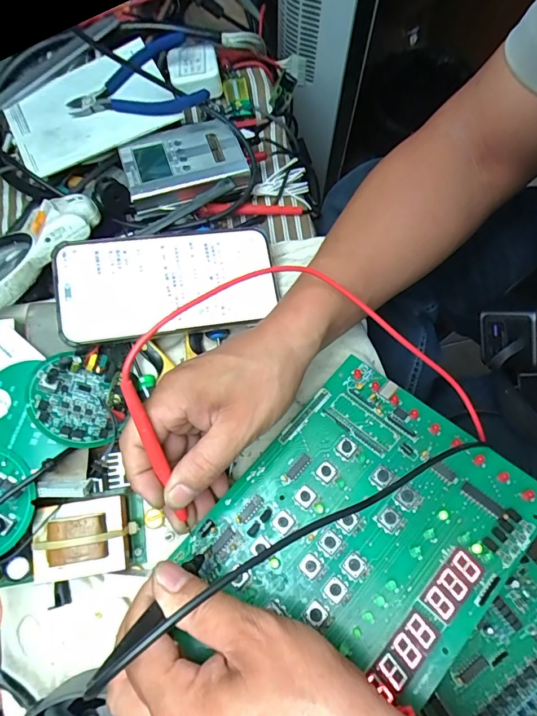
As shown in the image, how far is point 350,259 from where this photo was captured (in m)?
0.312

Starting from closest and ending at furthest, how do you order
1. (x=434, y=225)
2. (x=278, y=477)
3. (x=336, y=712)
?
1. (x=336, y=712)
2. (x=278, y=477)
3. (x=434, y=225)

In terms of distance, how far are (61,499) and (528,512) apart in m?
0.296

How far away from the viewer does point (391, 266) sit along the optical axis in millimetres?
323

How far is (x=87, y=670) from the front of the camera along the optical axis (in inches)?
11.68

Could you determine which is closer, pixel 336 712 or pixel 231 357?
pixel 336 712

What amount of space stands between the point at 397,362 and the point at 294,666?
29.2 centimetres

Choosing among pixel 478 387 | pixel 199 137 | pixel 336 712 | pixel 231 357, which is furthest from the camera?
pixel 478 387

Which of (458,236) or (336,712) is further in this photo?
(458,236)

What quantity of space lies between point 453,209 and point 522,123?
6.7 cm

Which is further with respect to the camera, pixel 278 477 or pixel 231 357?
pixel 278 477

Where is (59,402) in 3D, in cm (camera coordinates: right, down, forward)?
(-13.9, 3.0, 29.3)

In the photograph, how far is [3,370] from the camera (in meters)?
0.303

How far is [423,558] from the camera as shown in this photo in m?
0.267

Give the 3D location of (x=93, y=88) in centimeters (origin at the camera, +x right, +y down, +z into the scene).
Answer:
(-14.3, -22.2, 36.1)

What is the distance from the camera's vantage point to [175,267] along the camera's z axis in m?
0.334

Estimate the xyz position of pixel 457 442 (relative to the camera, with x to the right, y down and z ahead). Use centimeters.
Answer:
(12.5, 5.6, 29.2)

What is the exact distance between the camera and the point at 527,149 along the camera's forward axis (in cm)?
31.5

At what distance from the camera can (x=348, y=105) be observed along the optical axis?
781mm

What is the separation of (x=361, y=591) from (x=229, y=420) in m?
0.130

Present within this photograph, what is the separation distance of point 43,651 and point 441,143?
1.507 feet

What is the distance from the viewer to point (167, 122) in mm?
377
